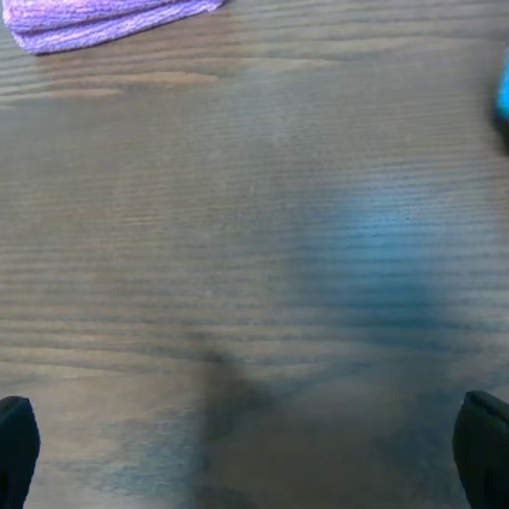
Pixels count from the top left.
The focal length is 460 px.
1. how much sideways and how much vertical for the gripper to target the purple cloth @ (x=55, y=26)
a: right 12.0 centimeters, then down 7.6 centimeters
b: left 12.0 centimeters, then up 7.6 centimeters
c: right 12.0 centimeters, then up 7.6 centimeters
d: left 12.0 centimeters, then down 7.6 centimeters
b
2. Is the gripper going to be short of the purple cloth even after moving 10 centimeters in the direction it points?
a: Yes
b: No
a
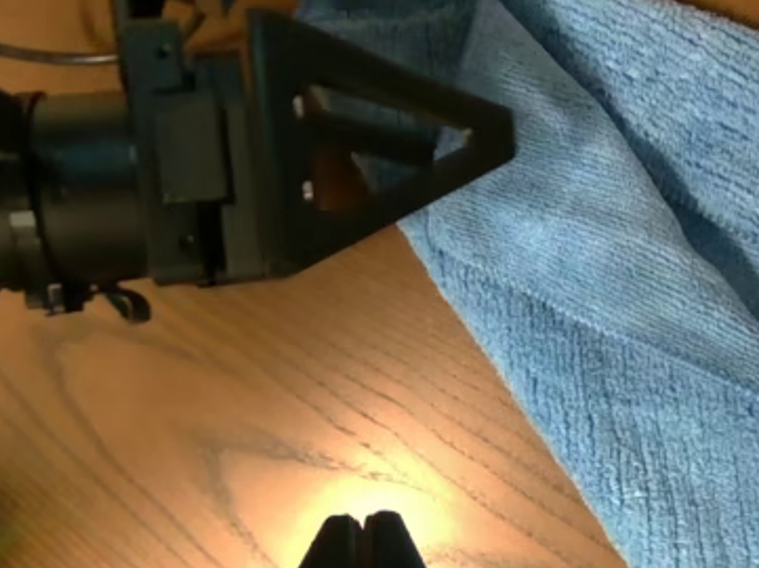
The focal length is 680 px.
3. Is the gripper going to be short of the cloth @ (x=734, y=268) even after moving 9 centimeters in the direction it points?
a: No
b: Yes
b
